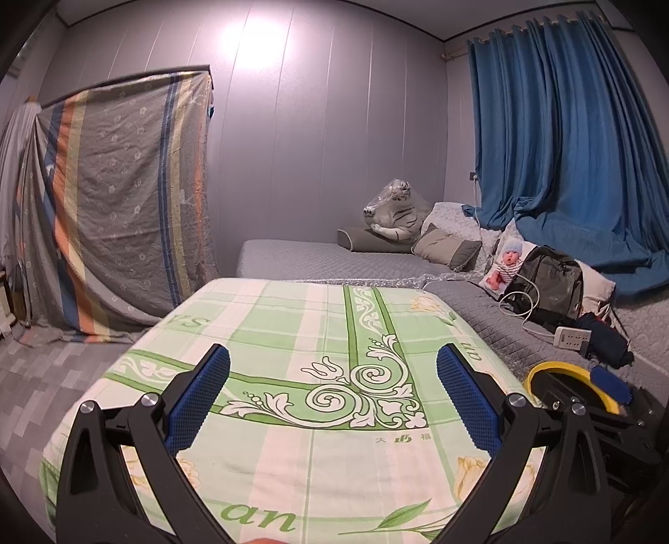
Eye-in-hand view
Q1. What's the distance between the point at column 131, row 165 and the point at column 434, row 204 in m? Leave out the unit.
A1. 2.60

Q2. Which one is deeper in the image, the point at column 540, row 222 or the point at column 434, row 204?
A2. point at column 434, row 204

Q3. What's the depth of the point at column 131, row 165 in this frame in m? Leave out the unit.
A3. 1.03

Q4. Which is further into the scene, the point at column 298, row 357 or the point at column 310, row 196?
A4. point at column 310, row 196

Q5. Does the point at column 372, row 217 lie beyond 0.8 m of the camera?
A5. Yes

Q6. How far is it from the point at column 372, row 217 over to the point at column 540, row 222 in m? Leave out the unit.
A6. 1.28

